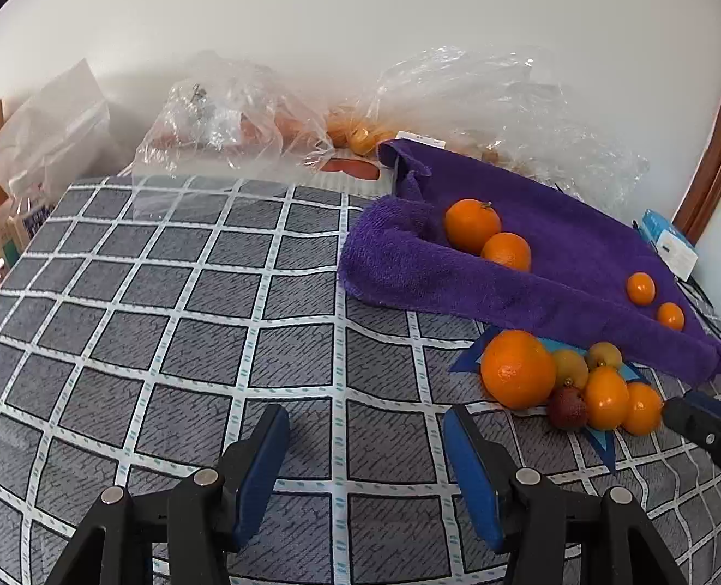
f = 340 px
Operator: How far back from the lens is point (252, 542)?
a) 5.6 cm
b) 8.4 cm
Robot: b
Operator: How far back from the lens is point (162, 388)?
a) 12.1 cm
b) 20.5 cm
c) 34.7 cm
Robot: a
Operator: How far back from the lens is point (261, 150)?
a) 26.1 cm
b) 14.7 cm
Robot: a
Operator: How far back from the lens is point (314, 160)?
a) 45.9 cm
b) 12.9 cm
c) 6.8 cm
d) 24.3 cm
Robot: d
